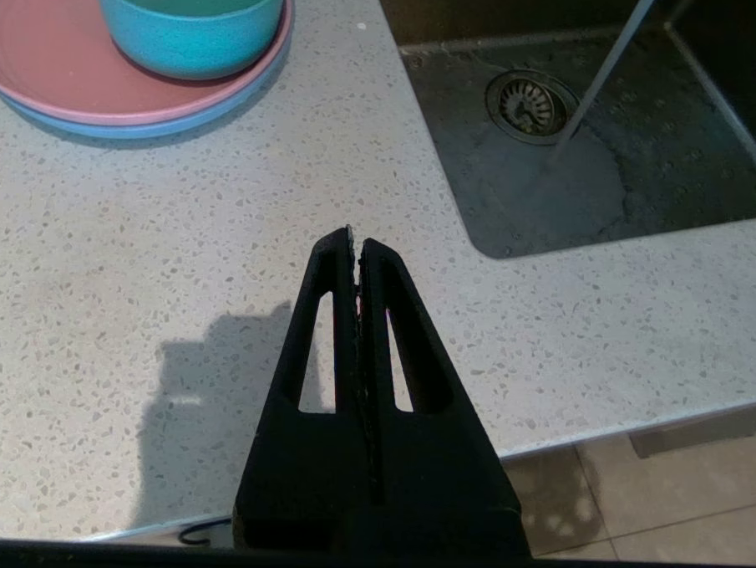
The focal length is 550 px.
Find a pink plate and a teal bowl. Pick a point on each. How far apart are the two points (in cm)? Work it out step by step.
Pink plate: pixel (27, 29), depth ≈ 34.0 cm
Teal bowl: pixel (213, 39), depth ≈ 29.9 cm
Offset in the image plane ≈ 12.5 cm
Depth offset = 34.0 - 29.9 = 4.1 cm
Straight-line distance = √(offset in the image plane² + depth offset²) = √(12.5² + 4.1²) = 13.2 cm
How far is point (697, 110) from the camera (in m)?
0.658
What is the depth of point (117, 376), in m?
0.271
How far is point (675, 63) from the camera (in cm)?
69.3
